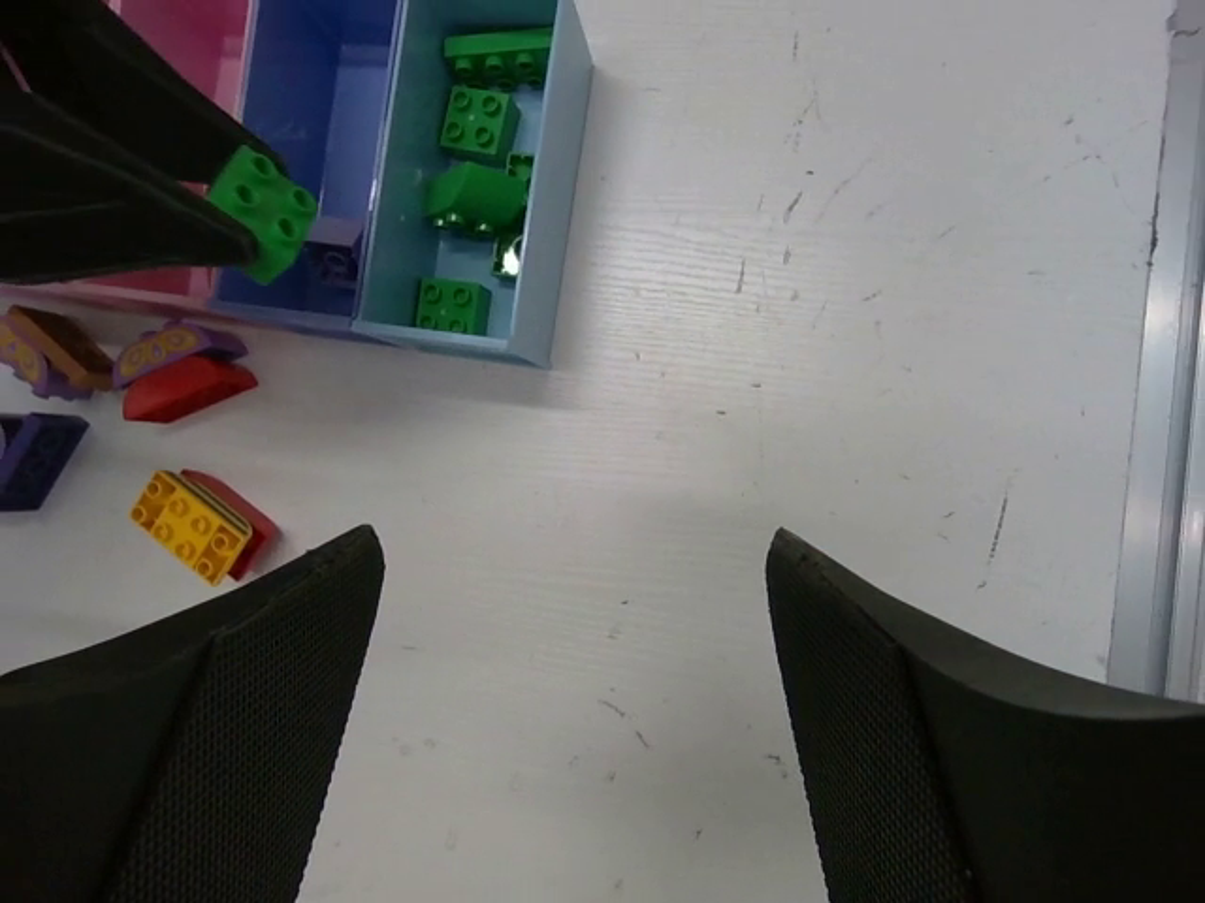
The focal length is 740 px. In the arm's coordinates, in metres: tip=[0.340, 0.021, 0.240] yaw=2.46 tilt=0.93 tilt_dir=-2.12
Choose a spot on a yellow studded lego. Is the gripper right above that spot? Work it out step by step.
Yellow studded lego: at (198, 531)
Going straight down, the gripper lands at: (670, 509)
Offset right in the image ≈ -0.242 m
Offset up in the image ≈ -0.014 m
Image right, in the arm's axes = (cos(yaw), sin(yaw)) = (cos(2.46), sin(2.46)) = (-0.777, 0.630)
Image up, in the arm's axes = (-sin(yaw), cos(yaw)) = (-0.630, -0.777)
Move = offset right · image right + offset up · image up = -0.242 · (-0.777, 0.630) + (-0.014) · (-0.630, -0.777) = (0.197, -0.142) m
Target = tip + move = (0.340, 0.021) + (0.197, -0.142) = (0.537, -0.121) m
Length of the move = √(0.197² + (-0.142)²) = 0.243 m
Lined up (within 0.02 m)? 0.243 ≥ 0.02, so no
